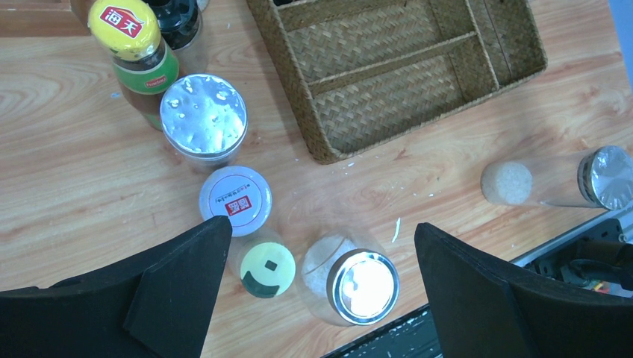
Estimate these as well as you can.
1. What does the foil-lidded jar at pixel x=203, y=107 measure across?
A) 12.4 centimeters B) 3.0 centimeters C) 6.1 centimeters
C) 6.1 centimeters
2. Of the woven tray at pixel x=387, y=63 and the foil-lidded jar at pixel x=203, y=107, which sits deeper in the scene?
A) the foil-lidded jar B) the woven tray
B) the woven tray
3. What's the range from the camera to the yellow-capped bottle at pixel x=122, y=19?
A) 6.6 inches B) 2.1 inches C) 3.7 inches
A) 6.6 inches
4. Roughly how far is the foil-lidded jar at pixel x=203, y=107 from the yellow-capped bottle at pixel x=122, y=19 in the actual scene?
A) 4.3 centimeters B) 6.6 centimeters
B) 6.6 centimeters
